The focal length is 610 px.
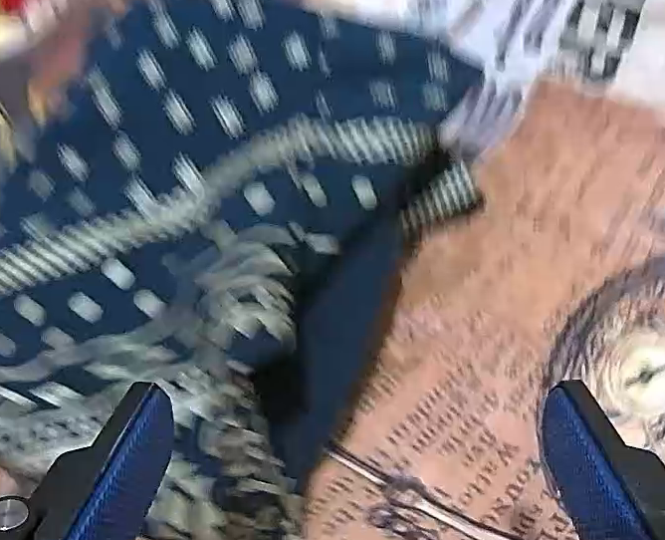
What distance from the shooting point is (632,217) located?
254mm

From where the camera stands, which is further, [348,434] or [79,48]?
[79,48]

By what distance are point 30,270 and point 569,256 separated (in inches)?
9.03

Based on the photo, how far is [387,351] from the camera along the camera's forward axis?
0.24 meters

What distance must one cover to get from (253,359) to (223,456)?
3.3 centimetres

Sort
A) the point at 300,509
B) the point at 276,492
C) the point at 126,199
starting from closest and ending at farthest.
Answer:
the point at 276,492, the point at 300,509, the point at 126,199

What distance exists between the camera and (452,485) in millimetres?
201

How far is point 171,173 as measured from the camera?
24.3cm

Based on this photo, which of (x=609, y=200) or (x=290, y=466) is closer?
(x=290, y=466)

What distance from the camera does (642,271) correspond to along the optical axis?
0.24 m

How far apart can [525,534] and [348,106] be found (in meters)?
0.18

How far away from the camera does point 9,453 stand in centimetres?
19.3

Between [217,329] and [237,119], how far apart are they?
0.347 feet

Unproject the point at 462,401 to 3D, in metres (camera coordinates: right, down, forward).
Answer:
(0.048, 0.049, 0.223)

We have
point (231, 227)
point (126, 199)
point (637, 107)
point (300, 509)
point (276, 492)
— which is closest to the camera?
point (276, 492)

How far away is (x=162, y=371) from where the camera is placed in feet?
0.64

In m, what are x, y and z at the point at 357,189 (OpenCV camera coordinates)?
(0.009, -0.029, 0.225)

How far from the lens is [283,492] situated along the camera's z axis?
171mm

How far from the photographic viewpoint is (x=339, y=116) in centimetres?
24.0

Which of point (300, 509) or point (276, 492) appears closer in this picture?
point (276, 492)

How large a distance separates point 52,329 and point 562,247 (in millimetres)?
215

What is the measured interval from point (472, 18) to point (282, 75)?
0.580 ft

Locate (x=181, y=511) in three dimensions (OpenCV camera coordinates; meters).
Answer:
(-0.047, 0.075, 0.176)
